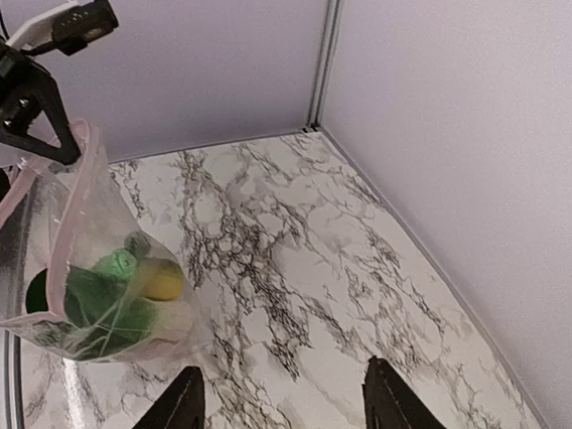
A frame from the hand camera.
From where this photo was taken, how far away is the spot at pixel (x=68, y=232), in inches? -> 7.6 inches.
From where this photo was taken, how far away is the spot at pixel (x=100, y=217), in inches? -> 9.2 inches.
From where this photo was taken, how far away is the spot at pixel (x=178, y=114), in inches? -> 30.2 inches.
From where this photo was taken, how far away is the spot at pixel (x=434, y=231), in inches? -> 24.3 inches.
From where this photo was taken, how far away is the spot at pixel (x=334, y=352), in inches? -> 18.4 inches.
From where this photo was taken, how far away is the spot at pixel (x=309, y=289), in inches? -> 21.3 inches.
